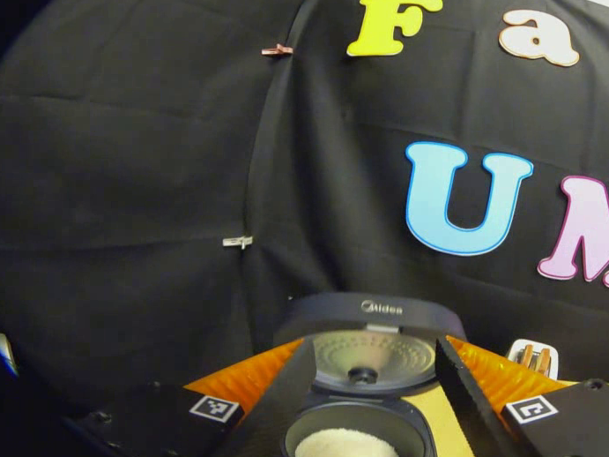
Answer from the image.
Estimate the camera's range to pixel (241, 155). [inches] 34.1 inches
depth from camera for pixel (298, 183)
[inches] 34.6 inches
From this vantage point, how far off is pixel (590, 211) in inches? 15.7 inches
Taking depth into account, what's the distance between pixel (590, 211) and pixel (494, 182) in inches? 10.6 inches
